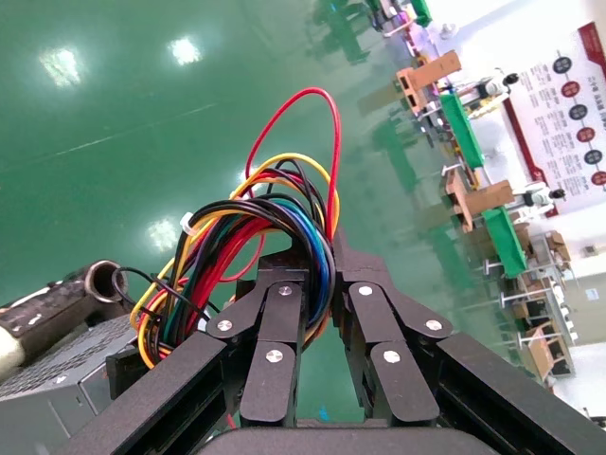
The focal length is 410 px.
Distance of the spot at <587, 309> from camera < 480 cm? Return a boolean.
False
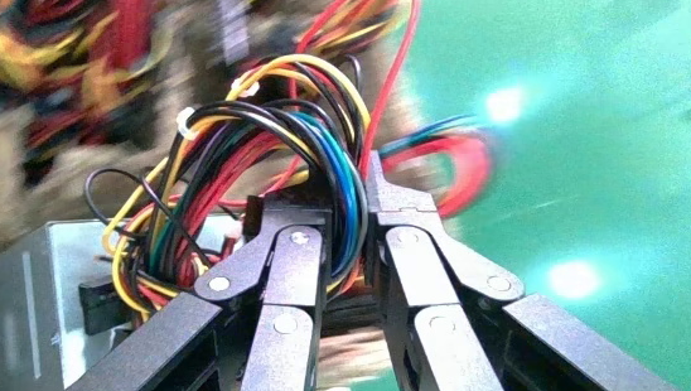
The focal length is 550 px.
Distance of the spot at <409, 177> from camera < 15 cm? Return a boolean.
False
